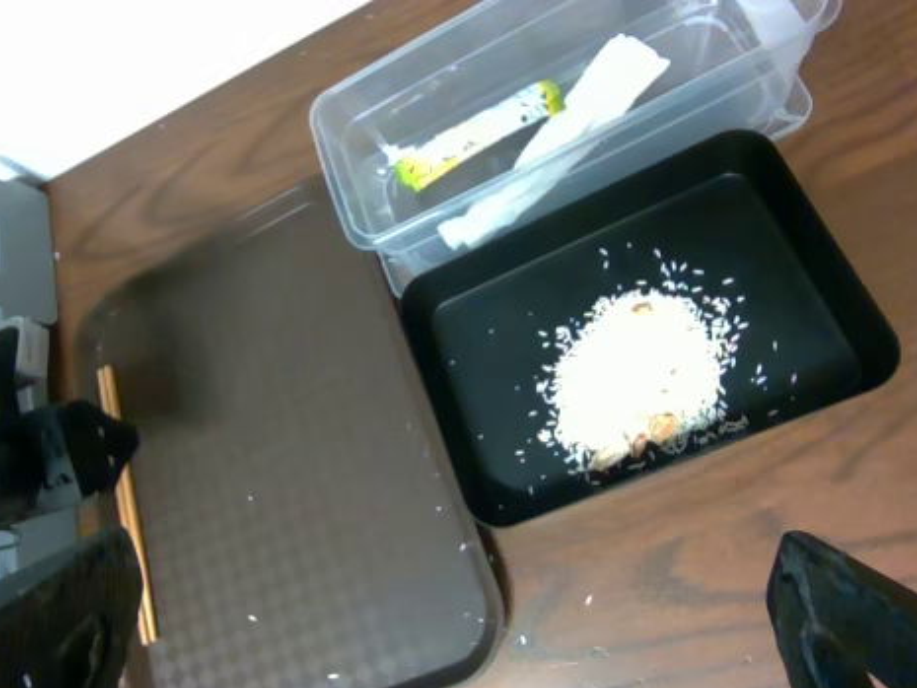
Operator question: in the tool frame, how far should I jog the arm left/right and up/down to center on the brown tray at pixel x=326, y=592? The gripper should go 8.8 centimeters left and 28.1 centimeters down.
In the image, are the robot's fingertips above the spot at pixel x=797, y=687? Yes.
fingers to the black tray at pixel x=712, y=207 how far 41.9 centimeters, roughly.
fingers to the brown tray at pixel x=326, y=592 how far 40.4 centimeters, roughly.
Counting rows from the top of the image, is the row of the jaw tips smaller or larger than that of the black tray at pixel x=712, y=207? The row number is larger for the jaw tips.
